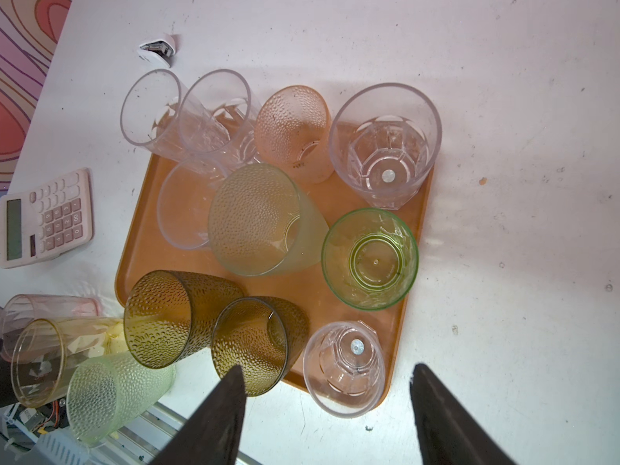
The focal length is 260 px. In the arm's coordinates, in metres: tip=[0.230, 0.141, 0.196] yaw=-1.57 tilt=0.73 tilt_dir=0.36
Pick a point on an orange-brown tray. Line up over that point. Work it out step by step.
Orange-brown tray: pixel (149, 253)
Going straight down, the gripper lands at: (366, 327)
Error right in the image: about -0.306 m
Error up in the image: about 0.074 m
Image right, in the arm's axes = (cos(yaw), sin(yaw)) = (cos(-1.57), sin(-1.57)) = (0.001, -1.000)
Image up, in the arm's axes = (-sin(yaw), cos(yaw)) = (1.000, 0.001)
Move = error right * image right + error up * image up = -0.306 * (0.001, -1.000) + 0.074 * (1.000, 0.001) = (0.074, 0.306) m
New position = tip + move = (0.230, 0.141) + (0.074, 0.306) = (0.304, 0.447) m
Length of the move = sqrt(0.074^2 + 0.306^2) = 0.315 m
Lined up already (within 0.02 m)? 0.315 >= 0.02, so no
